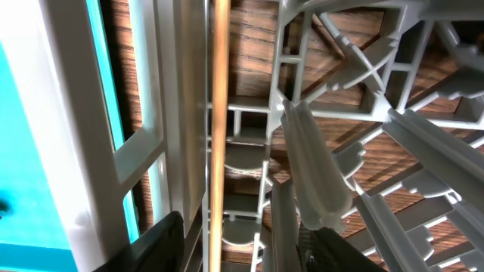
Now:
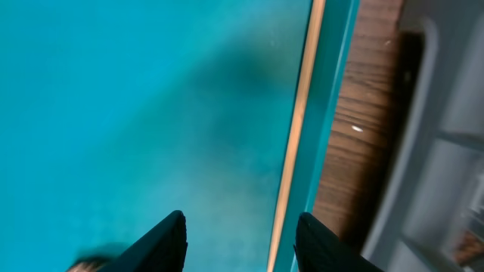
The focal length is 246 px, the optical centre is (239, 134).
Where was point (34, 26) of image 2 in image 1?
out of view
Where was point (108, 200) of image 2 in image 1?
out of view
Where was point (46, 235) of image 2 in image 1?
out of view
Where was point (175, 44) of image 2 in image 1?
out of view
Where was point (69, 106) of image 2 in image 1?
out of view
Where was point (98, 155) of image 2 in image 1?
out of view
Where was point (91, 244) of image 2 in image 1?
out of view
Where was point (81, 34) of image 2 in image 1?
out of view
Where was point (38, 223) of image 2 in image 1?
out of view
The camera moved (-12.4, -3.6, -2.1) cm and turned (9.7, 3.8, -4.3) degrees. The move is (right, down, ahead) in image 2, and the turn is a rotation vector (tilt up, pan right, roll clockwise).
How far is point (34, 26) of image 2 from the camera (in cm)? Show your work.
Same point in image 1: out of view, so can't triangulate
Estimated depth ≈ 15.3 cm
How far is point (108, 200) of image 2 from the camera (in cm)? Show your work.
Same point in image 1: out of view, so can't triangulate
Estimated depth ≈ 17.8 cm
